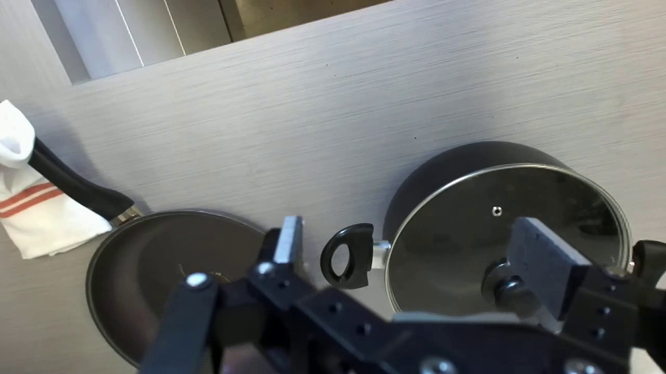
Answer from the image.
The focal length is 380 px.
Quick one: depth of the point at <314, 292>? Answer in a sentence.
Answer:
The z-distance from the camera to the point at <314, 292> is 3.9 inches.
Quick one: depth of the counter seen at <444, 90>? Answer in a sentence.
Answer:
The z-distance from the camera to the counter seen at <444, 90> is 17.3 inches.
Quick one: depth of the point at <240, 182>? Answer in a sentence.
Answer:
The z-distance from the camera to the point at <240, 182> is 19.4 inches.
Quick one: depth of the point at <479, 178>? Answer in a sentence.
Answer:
The z-distance from the camera to the point at <479, 178> is 14.4 inches.
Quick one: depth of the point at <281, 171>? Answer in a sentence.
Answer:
The z-distance from the camera to the point at <281, 171> is 19.1 inches.
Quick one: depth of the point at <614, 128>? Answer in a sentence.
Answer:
The z-distance from the camera to the point at <614, 128> is 17.8 inches.
